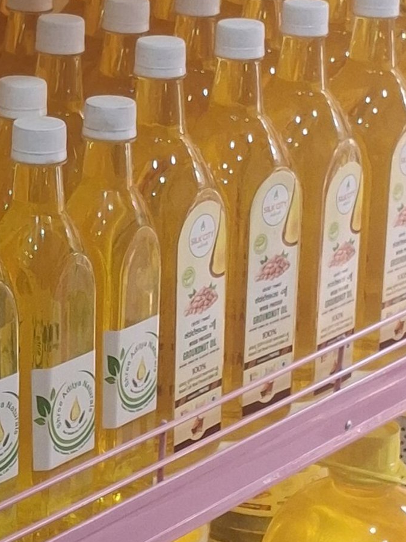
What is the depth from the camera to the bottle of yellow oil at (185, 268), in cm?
132.9
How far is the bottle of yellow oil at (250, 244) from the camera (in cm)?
141.1
